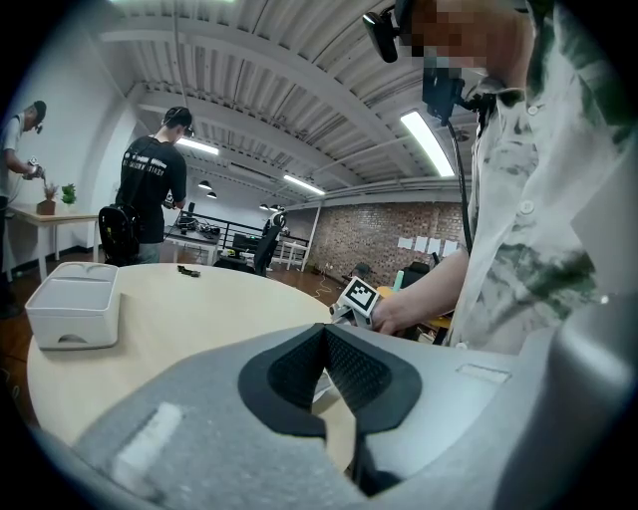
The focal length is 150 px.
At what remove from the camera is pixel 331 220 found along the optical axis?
485.7cm

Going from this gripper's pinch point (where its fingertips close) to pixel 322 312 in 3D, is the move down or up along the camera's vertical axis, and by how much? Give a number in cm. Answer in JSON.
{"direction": "down", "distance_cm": 20.8}

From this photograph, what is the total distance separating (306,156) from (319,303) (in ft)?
9.89

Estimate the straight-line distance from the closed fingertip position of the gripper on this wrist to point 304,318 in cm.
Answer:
47.9

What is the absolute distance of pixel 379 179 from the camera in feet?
11.17

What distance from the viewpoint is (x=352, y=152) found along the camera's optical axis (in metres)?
2.66

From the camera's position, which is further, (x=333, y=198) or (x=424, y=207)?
(x=333, y=198)

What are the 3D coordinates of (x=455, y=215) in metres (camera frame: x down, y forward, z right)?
(-0.628, 2.052, 2.321)

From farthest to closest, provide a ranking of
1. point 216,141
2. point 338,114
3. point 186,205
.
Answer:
point 186,205 → point 216,141 → point 338,114

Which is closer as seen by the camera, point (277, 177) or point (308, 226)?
point (277, 177)

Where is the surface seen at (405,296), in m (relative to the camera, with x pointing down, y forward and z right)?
(0.087, 0.266, 0.166)

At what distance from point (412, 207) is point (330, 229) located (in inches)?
102.54

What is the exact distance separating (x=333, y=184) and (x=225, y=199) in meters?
3.65

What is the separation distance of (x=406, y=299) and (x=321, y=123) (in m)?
2.81

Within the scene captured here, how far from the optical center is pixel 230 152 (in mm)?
3379

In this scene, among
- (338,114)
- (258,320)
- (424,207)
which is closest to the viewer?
(258,320)

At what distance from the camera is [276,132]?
7.656ft

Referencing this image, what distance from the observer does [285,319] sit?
497mm

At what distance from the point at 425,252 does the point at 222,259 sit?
9.920ft

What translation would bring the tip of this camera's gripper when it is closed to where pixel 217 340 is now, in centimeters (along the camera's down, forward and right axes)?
(16.2, 18.4, -25.8)

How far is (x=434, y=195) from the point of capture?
2.38 m

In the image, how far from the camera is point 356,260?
377.2cm

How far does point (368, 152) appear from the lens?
2.50m

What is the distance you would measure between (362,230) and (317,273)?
2.01 meters

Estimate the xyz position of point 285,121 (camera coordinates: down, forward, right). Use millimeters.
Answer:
(-2276, 2088, -604)

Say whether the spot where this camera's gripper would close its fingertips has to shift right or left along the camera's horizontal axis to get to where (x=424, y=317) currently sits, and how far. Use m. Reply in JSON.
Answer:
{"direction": "right", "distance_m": 0.190}
